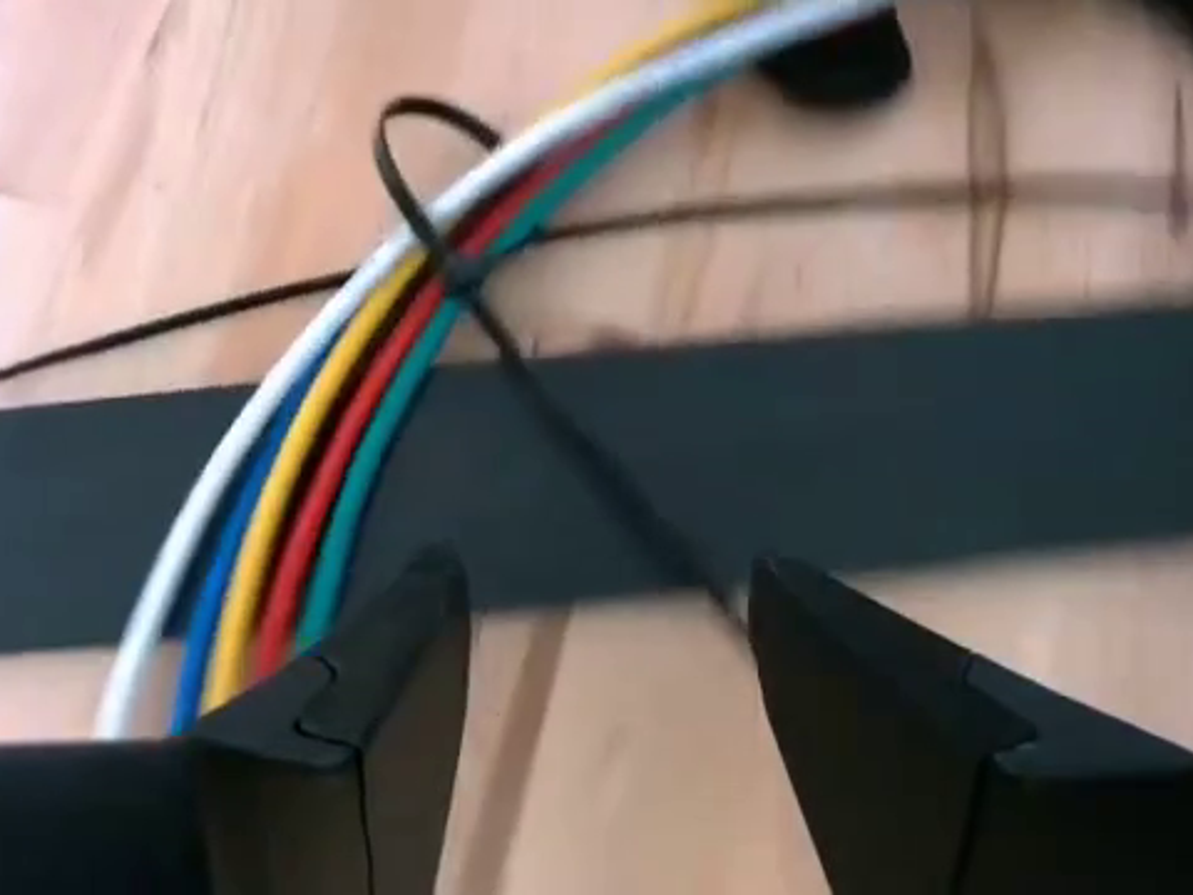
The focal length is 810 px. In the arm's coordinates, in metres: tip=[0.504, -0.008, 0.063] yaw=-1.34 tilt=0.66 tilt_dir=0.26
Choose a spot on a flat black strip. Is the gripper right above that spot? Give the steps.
Flat black strip: at (938, 448)
Going straight down, the gripper lands at: (605, 633)
Gap right in the image: about 0.068 m
Gap up in the image: about 0.034 m
Image right, in the arm's axes = (cos(yaw), sin(yaw)) = (cos(-1.34), sin(-1.34)) = (0.229, -0.973)
Image up, in the arm's axes = (-sin(yaw), cos(yaw)) = (0.973, 0.229)
Move = gap right * image right + gap up * image up = 0.068 * (0.229, -0.973) + 0.034 * (0.973, 0.229) = (0.049, -0.058) m
Target = tip + move = (0.504, -0.008) + (0.049, -0.058) = (0.553, -0.066) m
Length of the move = sqrt(0.049^2 + (-0.058)^2) = 0.076 m
Lined up (within 0.02 m)? 0.076 >= 0.02, so no
